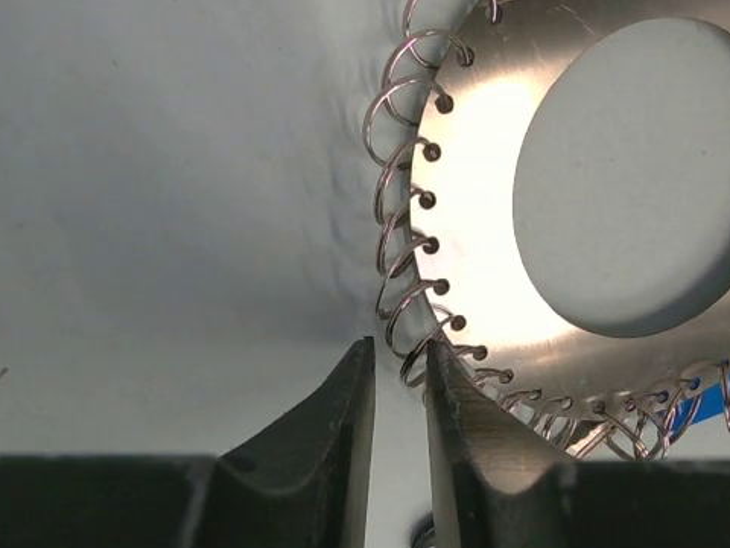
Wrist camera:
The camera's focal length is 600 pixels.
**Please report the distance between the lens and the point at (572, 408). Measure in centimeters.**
That's 17.7 cm.

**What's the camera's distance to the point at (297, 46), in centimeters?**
It's about 13.1 cm away.

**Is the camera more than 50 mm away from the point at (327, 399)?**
yes

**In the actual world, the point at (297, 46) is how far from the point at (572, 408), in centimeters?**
approx 12.8 cm

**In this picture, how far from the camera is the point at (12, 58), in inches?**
It's about 4.7 in away.

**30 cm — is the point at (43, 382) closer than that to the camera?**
yes

